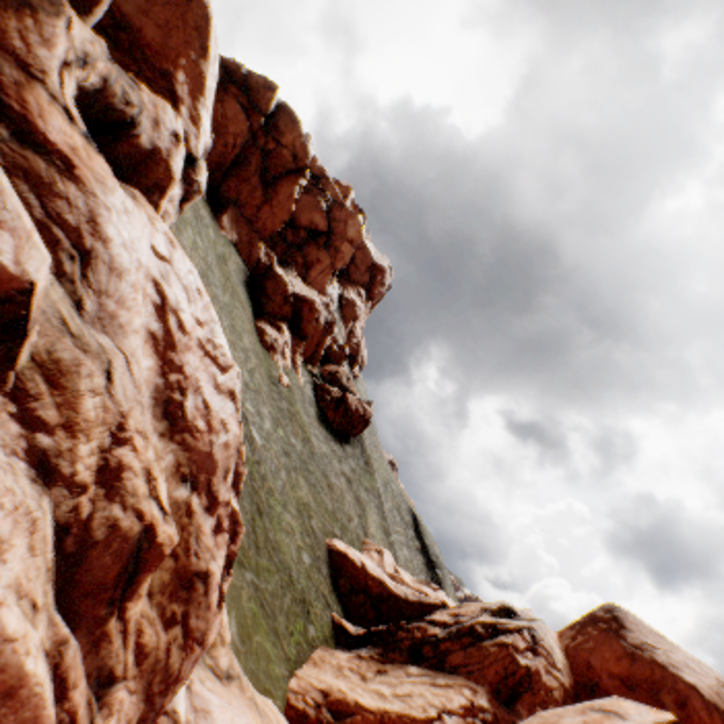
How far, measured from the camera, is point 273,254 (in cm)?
6165

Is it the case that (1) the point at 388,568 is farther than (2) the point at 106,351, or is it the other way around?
(1) the point at 388,568

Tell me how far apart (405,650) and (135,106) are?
36.4 metres

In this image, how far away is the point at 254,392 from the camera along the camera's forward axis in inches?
1863

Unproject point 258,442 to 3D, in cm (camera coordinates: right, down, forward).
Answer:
(-648, 532, 4350)

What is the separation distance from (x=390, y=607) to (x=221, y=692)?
31.1 m

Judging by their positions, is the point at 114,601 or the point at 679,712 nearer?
the point at 114,601

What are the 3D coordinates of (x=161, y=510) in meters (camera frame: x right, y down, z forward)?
(-1.49, 1.14, 5.15)

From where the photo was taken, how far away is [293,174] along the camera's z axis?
61.0 meters

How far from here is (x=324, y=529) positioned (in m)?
48.4

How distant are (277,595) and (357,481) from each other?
84.1 ft

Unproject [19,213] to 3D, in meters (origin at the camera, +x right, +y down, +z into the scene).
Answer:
(-1.71, -0.74, 3.59)

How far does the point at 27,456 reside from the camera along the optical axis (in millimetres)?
3939

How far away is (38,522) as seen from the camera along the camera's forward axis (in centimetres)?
387

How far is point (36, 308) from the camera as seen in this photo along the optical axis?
12.5ft

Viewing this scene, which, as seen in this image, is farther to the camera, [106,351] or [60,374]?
[106,351]

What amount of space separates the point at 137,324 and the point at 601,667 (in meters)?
38.2

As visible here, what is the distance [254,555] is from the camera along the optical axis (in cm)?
3571

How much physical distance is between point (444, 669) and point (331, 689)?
22.0ft

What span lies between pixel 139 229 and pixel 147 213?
1.40ft

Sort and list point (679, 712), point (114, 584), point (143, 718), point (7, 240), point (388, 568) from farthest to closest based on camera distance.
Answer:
point (388, 568) > point (679, 712) > point (143, 718) > point (114, 584) > point (7, 240)

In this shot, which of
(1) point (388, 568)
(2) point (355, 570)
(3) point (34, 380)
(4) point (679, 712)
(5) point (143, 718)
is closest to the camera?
(3) point (34, 380)

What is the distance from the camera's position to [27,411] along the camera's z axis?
3.98 m
